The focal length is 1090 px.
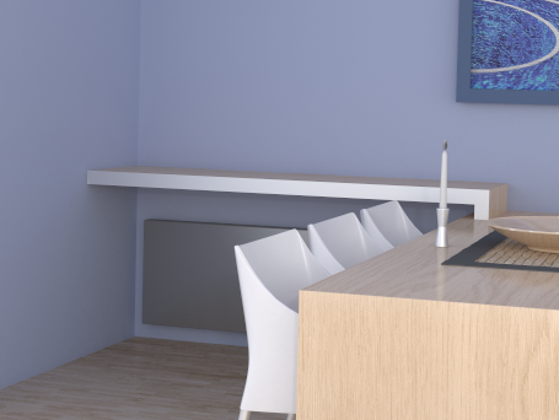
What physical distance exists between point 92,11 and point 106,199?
0.87 metres

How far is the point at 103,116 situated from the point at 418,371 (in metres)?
2.89

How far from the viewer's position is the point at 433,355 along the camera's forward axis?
2.54 meters

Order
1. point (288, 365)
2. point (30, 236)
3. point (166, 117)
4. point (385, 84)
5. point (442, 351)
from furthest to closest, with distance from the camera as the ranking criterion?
point (166, 117) → point (385, 84) → point (30, 236) → point (288, 365) → point (442, 351)

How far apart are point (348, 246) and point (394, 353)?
1222 millimetres

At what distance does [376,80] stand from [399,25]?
273mm

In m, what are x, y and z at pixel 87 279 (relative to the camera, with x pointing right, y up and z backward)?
(-0.86, -0.31, -5.06)

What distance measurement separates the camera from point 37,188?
4644 mm

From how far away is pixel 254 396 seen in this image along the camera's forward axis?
289 centimetres

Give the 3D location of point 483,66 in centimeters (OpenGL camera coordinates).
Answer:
(89, 63, -469)

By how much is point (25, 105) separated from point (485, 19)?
1970 millimetres

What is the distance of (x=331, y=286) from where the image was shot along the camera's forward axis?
2.70 metres

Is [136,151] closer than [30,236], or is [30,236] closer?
[30,236]

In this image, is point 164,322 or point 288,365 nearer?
point 288,365

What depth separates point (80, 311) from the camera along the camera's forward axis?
502 cm

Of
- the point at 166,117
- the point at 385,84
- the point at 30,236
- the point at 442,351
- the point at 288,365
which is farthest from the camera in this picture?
the point at 166,117

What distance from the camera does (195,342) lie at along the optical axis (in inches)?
212

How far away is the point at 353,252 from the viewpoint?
12.4 feet

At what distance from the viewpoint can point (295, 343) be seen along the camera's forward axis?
112 inches

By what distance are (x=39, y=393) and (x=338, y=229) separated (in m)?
1.48

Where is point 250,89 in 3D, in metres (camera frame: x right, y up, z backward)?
(-0.14, 0.57, -5.17)

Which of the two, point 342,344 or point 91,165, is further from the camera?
point 91,165

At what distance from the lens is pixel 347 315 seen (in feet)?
8.56
